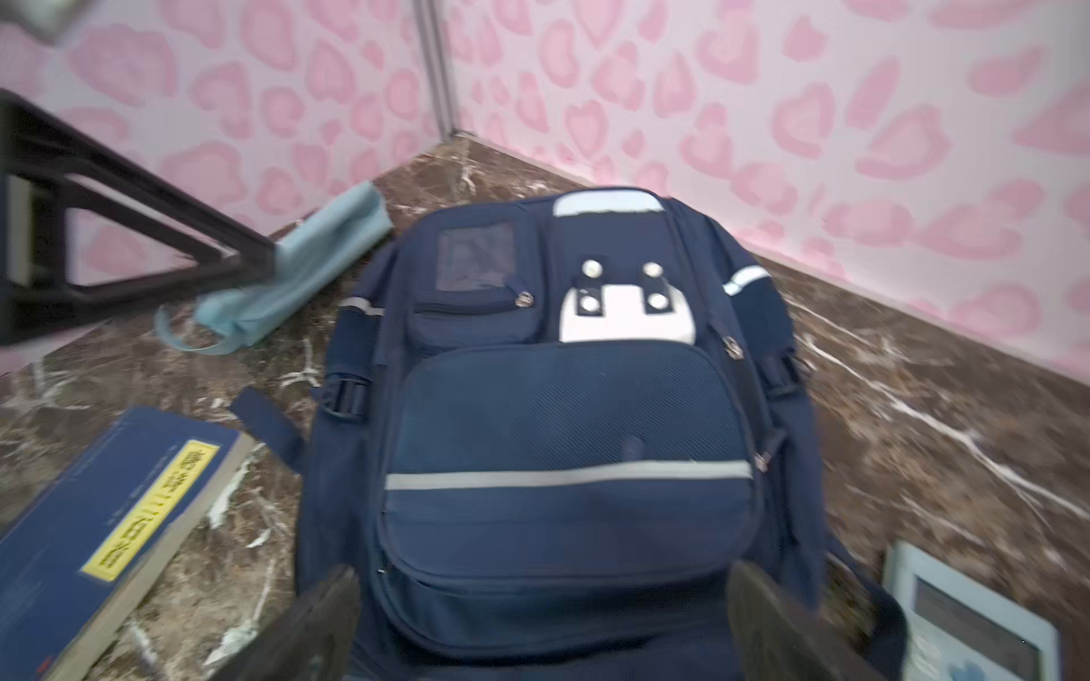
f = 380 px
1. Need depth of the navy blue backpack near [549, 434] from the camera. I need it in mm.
Approximately 254 millimeters.
